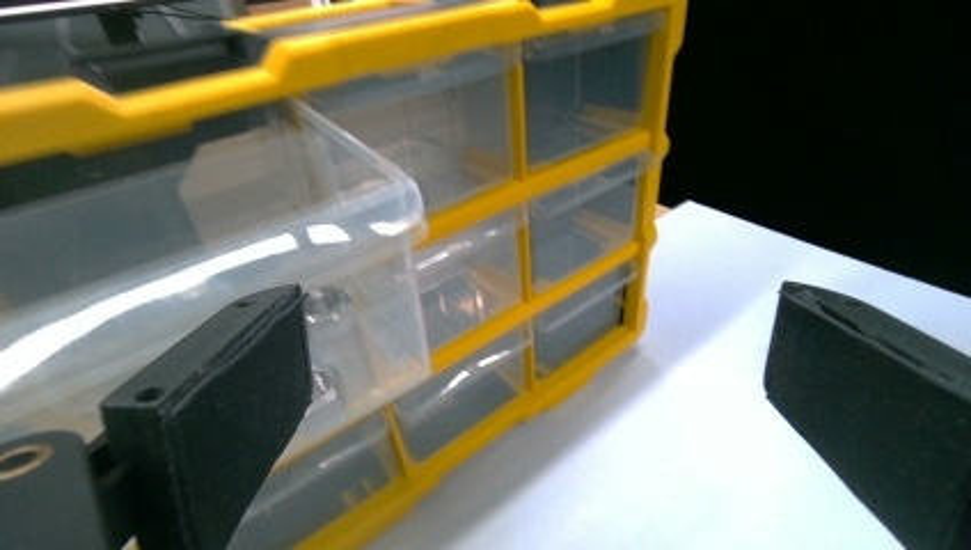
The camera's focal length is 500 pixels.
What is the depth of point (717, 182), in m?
1.06
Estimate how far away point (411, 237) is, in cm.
13.4
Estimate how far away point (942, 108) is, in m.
0.70
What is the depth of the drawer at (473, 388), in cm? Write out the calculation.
Physical size ≈ 11.1 cm
Opposite edges: (401, 437), (523, 355)
Apparent size = √((523 − 401)² + (437 − 355)²) = 147 px
Distance = focal length × physical size ÷ apparent size = 500 × 11.1 ÷ 147 = 37.8 cm
